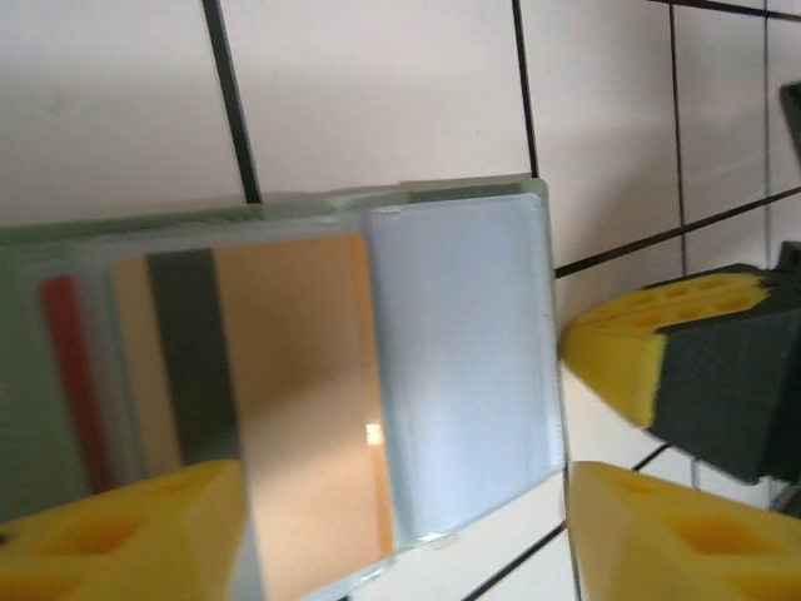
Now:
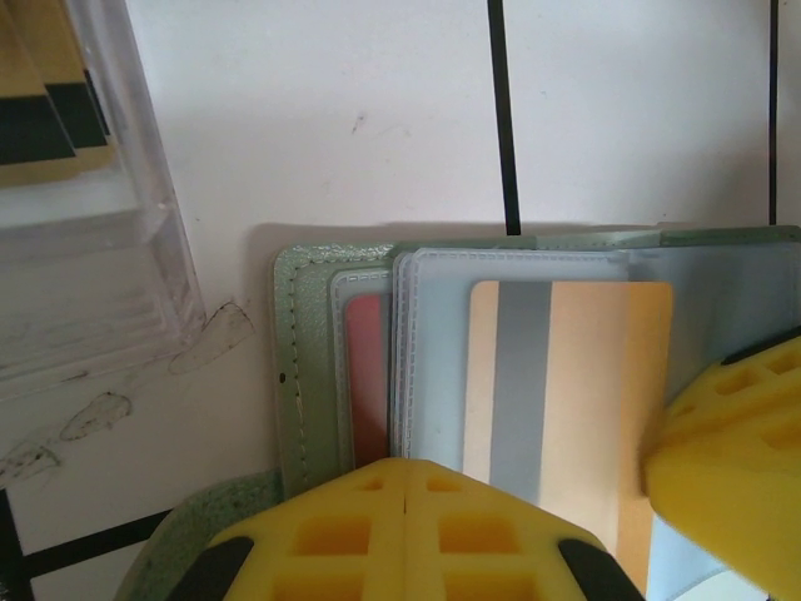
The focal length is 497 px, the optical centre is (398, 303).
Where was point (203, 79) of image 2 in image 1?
out of view
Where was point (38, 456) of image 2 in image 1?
out of view
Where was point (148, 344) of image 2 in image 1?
out of view
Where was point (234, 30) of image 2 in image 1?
out of view
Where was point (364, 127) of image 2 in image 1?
[67, 110]
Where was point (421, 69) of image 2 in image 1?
[128, 53]
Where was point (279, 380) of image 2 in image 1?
out of view
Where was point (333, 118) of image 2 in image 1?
[27, 102]
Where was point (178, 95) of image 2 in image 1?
out of view
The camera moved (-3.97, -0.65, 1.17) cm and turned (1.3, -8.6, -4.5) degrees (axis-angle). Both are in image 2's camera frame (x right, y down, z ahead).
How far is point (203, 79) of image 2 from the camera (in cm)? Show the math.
Match in image 1: out of view, so can't triangulate
Depth: about 7.9 cm
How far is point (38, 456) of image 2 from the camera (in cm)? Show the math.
Match in image 1: out of view, so can't triangulate
Depth: about 7.5 cm
